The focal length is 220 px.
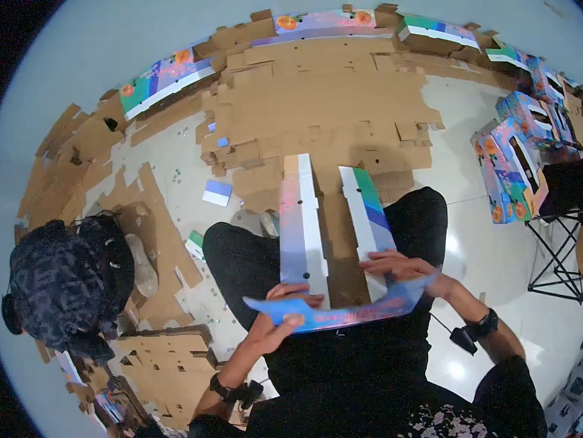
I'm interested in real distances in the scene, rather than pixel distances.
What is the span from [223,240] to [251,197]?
0.242 metres

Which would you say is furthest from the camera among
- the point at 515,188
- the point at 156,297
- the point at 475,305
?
the point at 156,297

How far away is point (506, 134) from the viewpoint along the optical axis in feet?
1.741

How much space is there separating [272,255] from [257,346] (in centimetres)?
28.3

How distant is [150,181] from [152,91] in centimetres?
40.6

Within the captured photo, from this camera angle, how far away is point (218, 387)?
1.044 feet

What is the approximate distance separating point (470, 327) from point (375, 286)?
21.8 cm

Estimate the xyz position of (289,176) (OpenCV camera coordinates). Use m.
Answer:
(-0.006, -0.121, 0.633)

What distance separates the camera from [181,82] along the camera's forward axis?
28.10 inches

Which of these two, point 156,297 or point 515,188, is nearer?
point 515,188

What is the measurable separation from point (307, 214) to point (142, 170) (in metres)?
0.870

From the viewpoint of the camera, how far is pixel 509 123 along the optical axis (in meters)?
0.535

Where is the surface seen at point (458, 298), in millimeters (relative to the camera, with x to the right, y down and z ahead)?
(297, 142, 301)

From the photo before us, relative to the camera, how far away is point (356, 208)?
497 mm

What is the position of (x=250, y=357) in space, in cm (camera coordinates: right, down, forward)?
(-7.7, 23.5, 33.0)

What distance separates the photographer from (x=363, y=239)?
0.442 metres

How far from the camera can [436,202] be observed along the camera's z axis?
51.9 cm

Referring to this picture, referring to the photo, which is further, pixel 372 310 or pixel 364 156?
pixel 364 156

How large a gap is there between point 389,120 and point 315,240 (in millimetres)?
519

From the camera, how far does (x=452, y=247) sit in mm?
753

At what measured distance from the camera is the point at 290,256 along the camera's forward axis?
0.478 meters

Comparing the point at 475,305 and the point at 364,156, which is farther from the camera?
the point at 364,156

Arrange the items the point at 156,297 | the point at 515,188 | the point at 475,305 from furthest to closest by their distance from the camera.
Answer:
the point at 156,297 → the point at 515,188 → the point at 475,305
